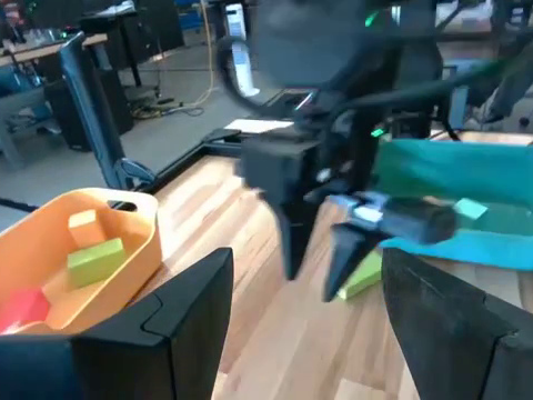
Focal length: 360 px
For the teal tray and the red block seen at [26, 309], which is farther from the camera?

the teal tray

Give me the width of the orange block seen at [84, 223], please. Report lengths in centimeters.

approximately 3.3 cm

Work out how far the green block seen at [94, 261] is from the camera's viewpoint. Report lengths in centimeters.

approximately 40.0 cm

